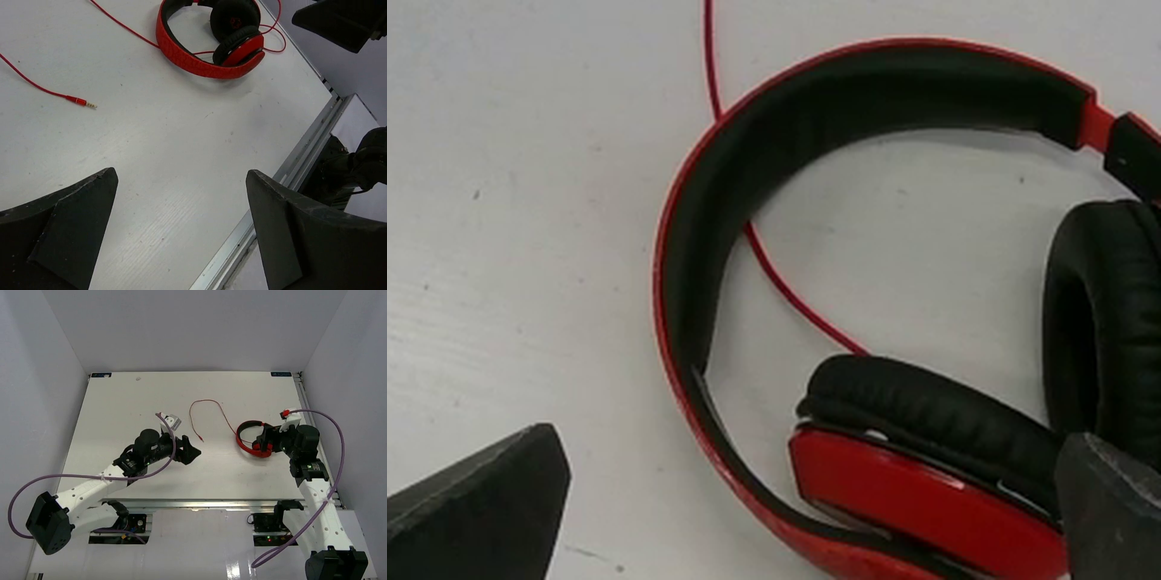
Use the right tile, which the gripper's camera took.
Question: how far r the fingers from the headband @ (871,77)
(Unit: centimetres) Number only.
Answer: 19.8

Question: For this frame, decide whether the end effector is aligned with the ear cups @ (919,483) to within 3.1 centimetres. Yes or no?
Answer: no

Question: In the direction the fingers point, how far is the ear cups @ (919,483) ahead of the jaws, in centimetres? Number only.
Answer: 3.6

